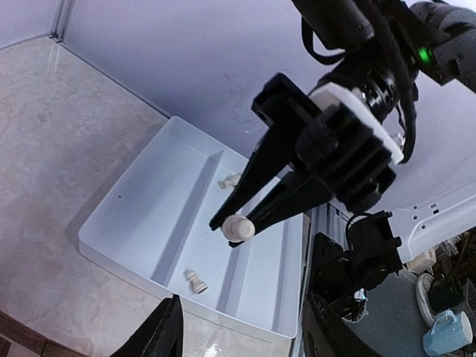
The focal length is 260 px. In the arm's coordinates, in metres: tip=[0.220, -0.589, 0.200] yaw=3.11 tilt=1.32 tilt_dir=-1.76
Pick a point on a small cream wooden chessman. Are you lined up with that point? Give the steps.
Small cream wooden chessman: pixel (198, 286)
Going straight down, the gripper lands at: (142, 355)
Error right in the image ~ 0.051 m
Error up in the image ~ 0.089 m
Image right, in the arm's axes = (cos(yaw), sin(yaw)) = (cos(3.11), sin(3.11)) = (-1.000, 0.032)
Image up, in the arm's axes = (-sin(yaw), cos(yaw)) = (-0.032, -1.000)
Move = error right * image right + error up * image up = 0.051 * (-1.000, 0.032) + 0.089 * (-0.032, -1.000) = (-0.054, -0.087) m
Goal = tip + move = (0.220, -0.589) + (-0.054, -0.087) = (0.166, -0.676) m
Length of the move = sqrt((-0.054)**2 + (-0.087)**2) = 0.102 m
Lined up (within 0.02 m)? 0.102 >= 0.02, so no
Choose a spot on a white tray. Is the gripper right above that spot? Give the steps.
White tray: pixel (147, 233)
Going straight down, the gripper lands at: (142, 355)
Error right in the image ~ -0.018 m
Error up in the image ~ 0.140 m
Image right, in the arm's axes = (cos(yaw), sin(yaw)) = (cos(3.11), sin(3.11)) = (-1.000, 0.032)
Image up, in the arm's axes = (-sin(yaw), cos(yaw)) = (-0.032, -1.000)
Move = error right * image right + error up * image up = -0.018 * (-1.000, 0.032) + 0.140 * (-0.032, -1.000) = (0.014, -0.141) m
Goal = tip + move = (0.220, -0.589) + (0.014, -0.141) = (0.234, -0.730) m
Length of the move = sqrt(0.014**2 + (-0.141)**2) = 0.142 m
Lined up (within 0.02 m)? 0.142 >= 0.02, so no
